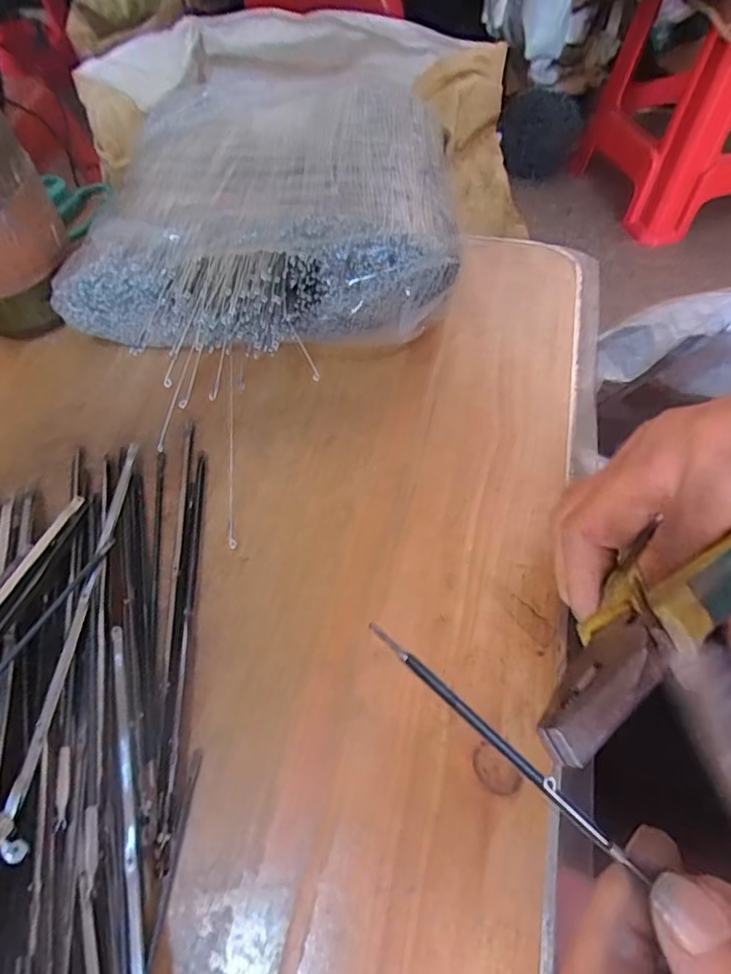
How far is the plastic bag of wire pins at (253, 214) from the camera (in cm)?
35.2
